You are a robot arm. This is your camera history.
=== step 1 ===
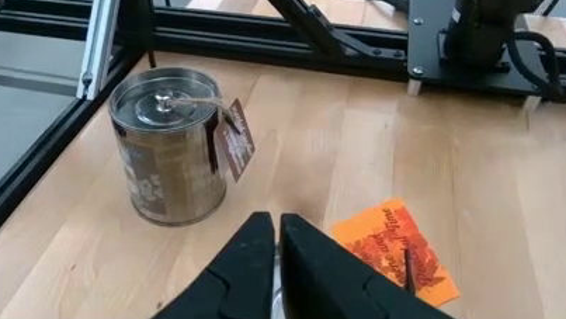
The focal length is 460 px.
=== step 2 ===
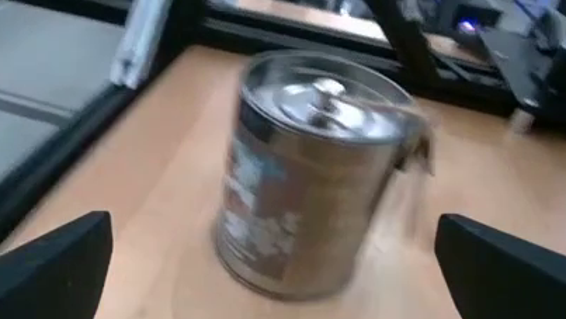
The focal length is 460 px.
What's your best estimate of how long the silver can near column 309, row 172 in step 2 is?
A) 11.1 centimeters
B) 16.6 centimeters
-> A)
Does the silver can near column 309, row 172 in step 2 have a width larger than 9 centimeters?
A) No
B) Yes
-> A)
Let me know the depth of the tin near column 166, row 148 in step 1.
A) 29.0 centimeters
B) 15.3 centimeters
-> A)
